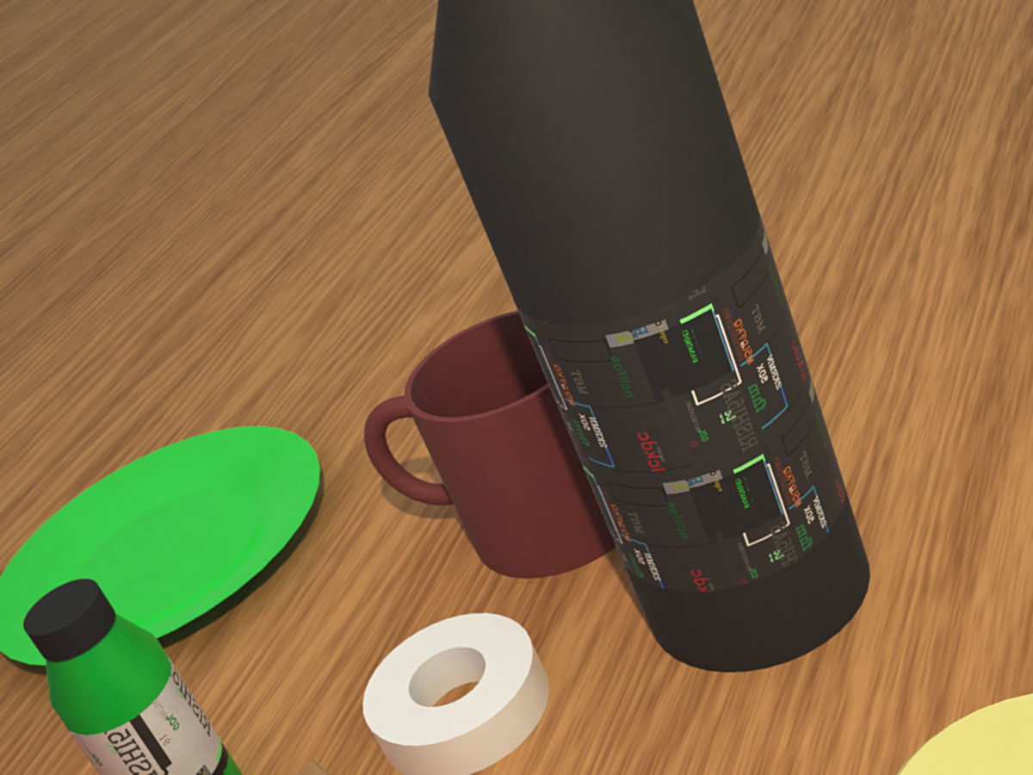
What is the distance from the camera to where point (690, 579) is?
53.0cm

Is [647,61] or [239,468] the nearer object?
[647,61]

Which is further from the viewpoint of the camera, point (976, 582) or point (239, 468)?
point (239, 468)

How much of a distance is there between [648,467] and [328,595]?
0.768ft

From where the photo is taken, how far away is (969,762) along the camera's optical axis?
33.0cm

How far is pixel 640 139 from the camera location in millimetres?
447

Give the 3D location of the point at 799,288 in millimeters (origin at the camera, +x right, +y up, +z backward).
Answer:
(144, 51, -767)

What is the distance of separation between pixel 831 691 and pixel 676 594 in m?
0.063

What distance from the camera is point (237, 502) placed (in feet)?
2.565

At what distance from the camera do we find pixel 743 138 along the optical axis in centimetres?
94.7

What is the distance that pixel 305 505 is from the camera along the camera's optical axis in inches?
28.76

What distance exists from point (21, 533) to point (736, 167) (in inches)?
20.99

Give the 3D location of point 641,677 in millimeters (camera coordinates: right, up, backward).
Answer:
(47, -109, -567)

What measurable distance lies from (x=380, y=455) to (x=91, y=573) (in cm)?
19.7

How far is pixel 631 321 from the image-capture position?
0.474 m

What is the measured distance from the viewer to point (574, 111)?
0.439 metres

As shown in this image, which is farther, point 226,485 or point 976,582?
point 226,485
